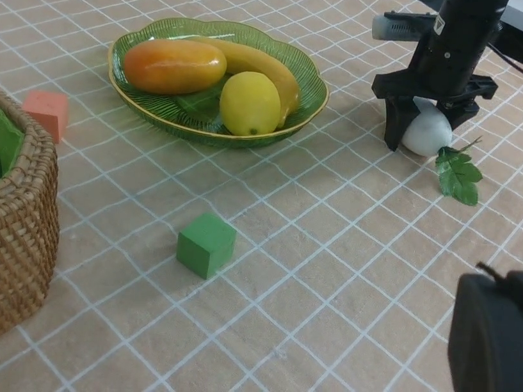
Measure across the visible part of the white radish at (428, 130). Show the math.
Actual size ≈ 5.3 cm
Opposite edges: (422, 155), (435, 107)
Size in pixels = √((435 - 422)² + (155 - 107)²) = 50 px
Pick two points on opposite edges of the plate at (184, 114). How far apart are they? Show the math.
Actual size ≈ 23.7 cm
Opposite edges: (109, 73), (328, 93)
Size in pixels = √((328 - 109)² + (93 - 73)²) = 220 px
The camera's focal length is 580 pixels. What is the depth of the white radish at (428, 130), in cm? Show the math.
Depth = focal length × actual size / size in pixels = 580 × 5.3 / 50 = 61.5 cm
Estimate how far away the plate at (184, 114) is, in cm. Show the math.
Depth = focal length × actual size / size in pixels = 580 × 23.7 / 220 = 62.5 cm
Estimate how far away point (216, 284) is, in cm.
45.6
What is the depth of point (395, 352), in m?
0.441
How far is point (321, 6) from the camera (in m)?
0.894
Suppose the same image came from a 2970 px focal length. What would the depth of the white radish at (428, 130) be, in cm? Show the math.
Depth = focal length × actual size / size in pixels = 2970 × 5.3 / 50 = 314.8 cm
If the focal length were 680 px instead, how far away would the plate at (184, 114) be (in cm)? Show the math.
Depth = focal length × actual size / size in pixels = 680 × 23.7 / 220 = 73.3 cm
